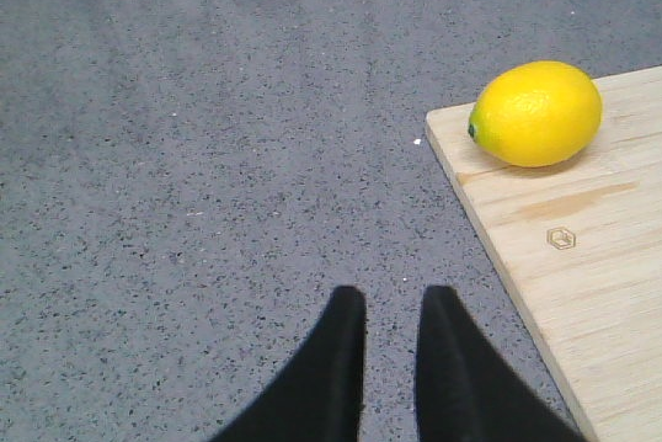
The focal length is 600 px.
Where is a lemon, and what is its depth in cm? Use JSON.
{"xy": [537, 113], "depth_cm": 36.1}
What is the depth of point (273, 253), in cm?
37.4
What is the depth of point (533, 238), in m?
0.357
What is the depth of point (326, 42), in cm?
55.5
